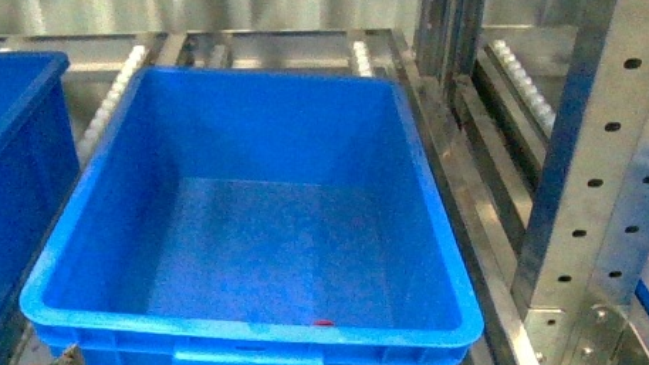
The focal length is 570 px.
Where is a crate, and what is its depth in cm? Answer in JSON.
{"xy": [250, 270], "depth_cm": 67.1}
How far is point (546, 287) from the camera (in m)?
0.533
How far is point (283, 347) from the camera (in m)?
0.389
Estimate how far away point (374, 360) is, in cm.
40.0
